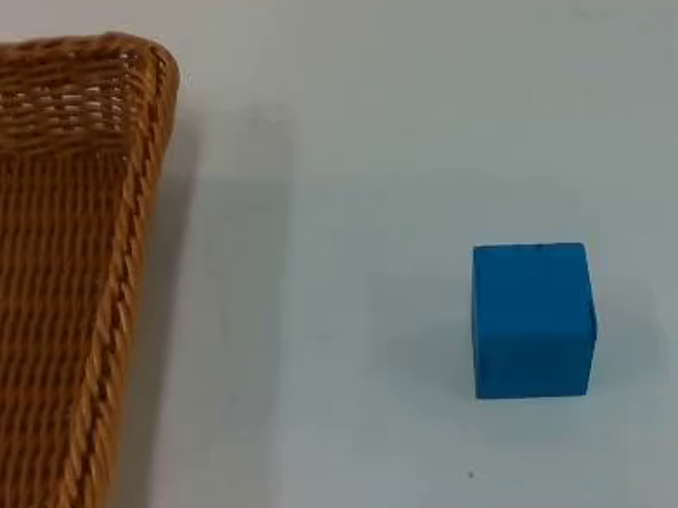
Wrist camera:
Say the depth of the blue cube.
43 cm.
Find the true width of the blue cube.
5 cm.
